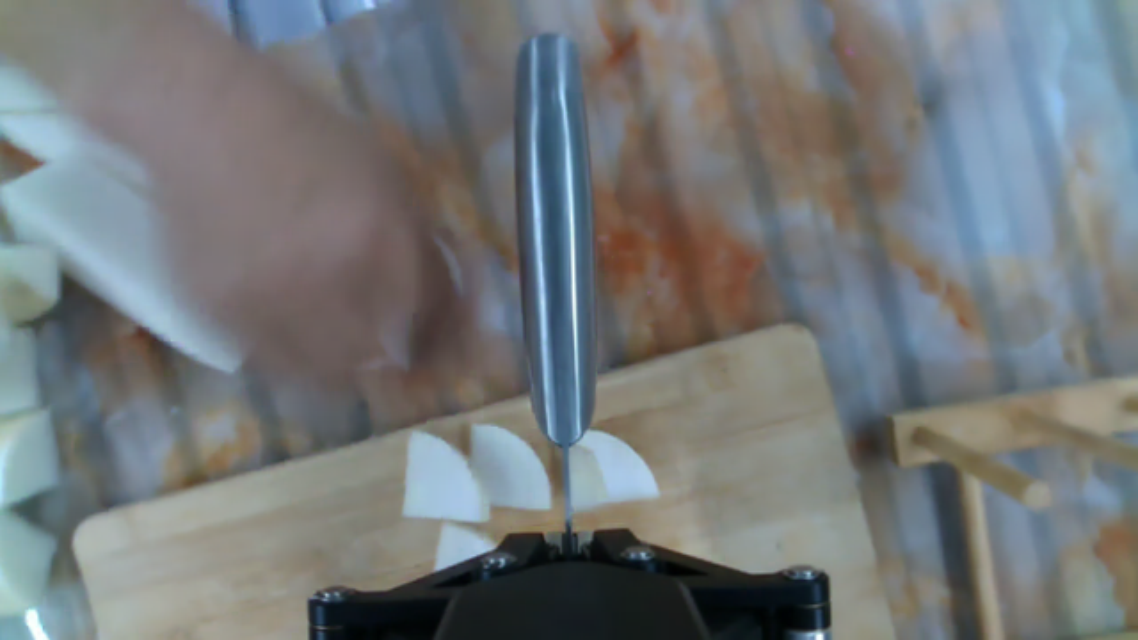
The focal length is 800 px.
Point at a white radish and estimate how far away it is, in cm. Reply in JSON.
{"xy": [507, 464], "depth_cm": 34.0}
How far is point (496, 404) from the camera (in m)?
0.350
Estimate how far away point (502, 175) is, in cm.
35.6
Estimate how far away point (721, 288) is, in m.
0.355
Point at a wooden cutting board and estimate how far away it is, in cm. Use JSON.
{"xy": [207, 560], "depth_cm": 35.4}
